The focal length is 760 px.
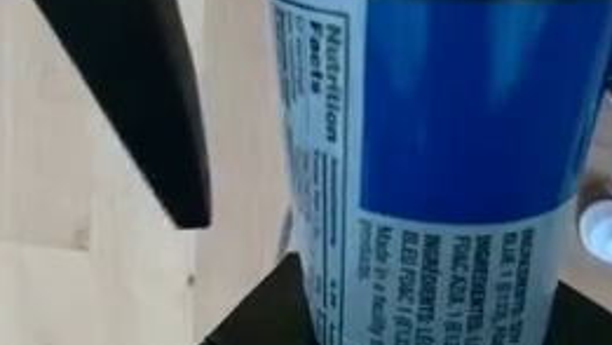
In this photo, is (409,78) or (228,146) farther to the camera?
(228,146)

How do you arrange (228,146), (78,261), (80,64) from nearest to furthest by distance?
(80,64), (228,146), (78,261)

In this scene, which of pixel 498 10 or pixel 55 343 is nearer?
pixel 498 10

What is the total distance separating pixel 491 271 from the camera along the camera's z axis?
70 mm

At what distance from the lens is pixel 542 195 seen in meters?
0.069

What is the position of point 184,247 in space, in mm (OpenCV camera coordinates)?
(-50, 31, 316)

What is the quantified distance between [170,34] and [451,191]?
0.041m

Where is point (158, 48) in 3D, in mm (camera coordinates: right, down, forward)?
(-17, -14, 88)

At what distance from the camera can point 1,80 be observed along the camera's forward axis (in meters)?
0.322

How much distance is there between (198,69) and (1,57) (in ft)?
0.294

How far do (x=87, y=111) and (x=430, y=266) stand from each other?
267 millimetres

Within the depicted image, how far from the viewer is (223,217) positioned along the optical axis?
0.308 meters

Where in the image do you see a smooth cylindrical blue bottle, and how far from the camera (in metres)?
[449,151], 0.065 metres

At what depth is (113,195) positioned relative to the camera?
1.047 ft

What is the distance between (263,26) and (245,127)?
0.131ft

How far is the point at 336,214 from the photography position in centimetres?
7.3

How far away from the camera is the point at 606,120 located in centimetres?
26.4

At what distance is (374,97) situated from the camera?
66mm
